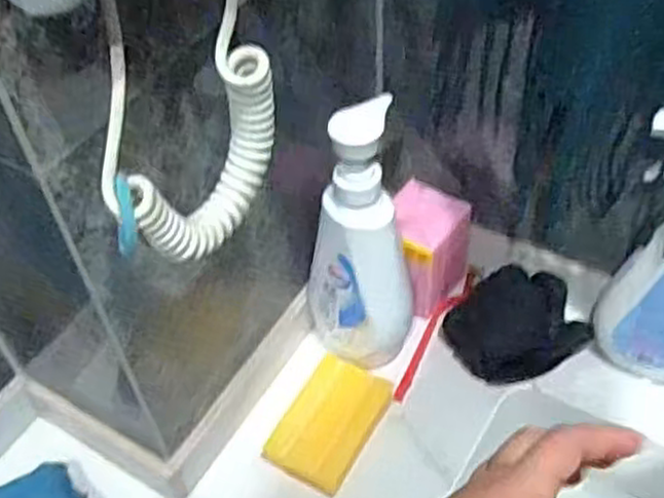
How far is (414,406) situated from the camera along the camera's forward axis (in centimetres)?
67.9

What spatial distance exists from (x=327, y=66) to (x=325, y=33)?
1.24 inches

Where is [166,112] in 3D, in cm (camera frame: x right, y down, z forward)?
(-9.5, -7.8, 44.8)

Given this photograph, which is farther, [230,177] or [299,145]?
[299,145]

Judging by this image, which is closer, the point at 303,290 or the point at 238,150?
the point at 238,150

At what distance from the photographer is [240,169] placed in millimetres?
448

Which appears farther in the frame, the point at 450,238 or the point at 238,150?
the point at 450,238

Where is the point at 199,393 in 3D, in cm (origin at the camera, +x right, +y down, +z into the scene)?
(-10.4, 11.4, 61.4)

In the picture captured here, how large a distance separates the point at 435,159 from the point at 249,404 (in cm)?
27.6

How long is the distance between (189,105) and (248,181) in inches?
2.31

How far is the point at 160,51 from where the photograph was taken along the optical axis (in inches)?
16.89

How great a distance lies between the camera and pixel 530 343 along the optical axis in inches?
27.78

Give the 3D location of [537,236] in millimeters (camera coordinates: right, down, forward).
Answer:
(187, -11, 723)

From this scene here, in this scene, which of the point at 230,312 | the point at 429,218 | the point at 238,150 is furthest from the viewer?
the point at 429,218

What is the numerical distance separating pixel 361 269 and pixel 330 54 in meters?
0.167

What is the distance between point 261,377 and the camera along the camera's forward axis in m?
0.680

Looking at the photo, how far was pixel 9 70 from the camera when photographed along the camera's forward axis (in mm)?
343

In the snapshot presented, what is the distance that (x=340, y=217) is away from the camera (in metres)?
0.586

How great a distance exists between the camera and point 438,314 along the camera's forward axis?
2.382 ft

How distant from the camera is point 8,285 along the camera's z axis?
0.612 meters

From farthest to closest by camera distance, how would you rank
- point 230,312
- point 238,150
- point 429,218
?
point 429,218, point 230,312, point 238,150

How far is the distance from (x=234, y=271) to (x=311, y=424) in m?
0.159

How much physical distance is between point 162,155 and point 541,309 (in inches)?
15.85
